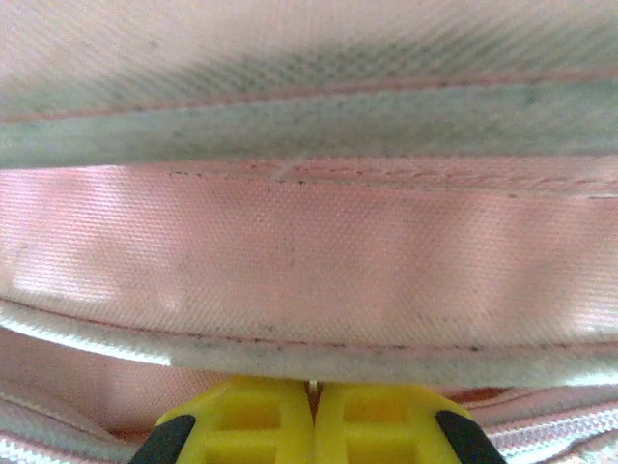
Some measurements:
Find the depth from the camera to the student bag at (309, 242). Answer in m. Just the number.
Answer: 0.069
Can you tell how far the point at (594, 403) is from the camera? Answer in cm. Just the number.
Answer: 8.7
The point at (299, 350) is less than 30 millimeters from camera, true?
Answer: no
